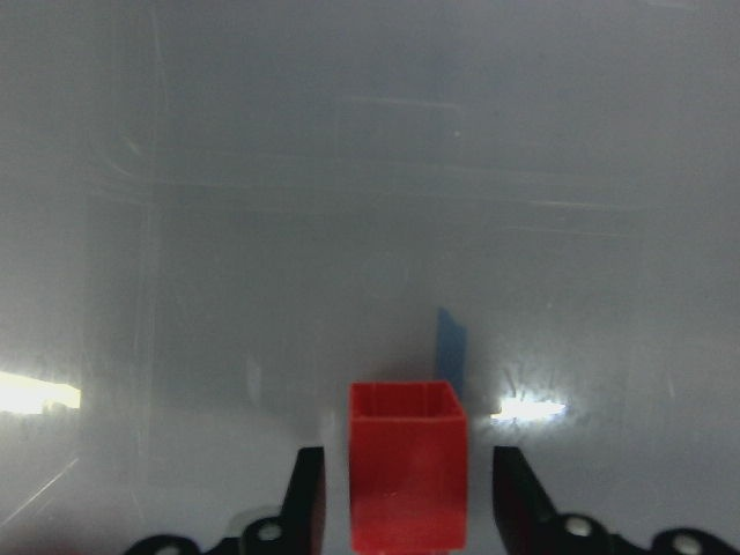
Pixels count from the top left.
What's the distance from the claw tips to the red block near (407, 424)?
2.8 cm

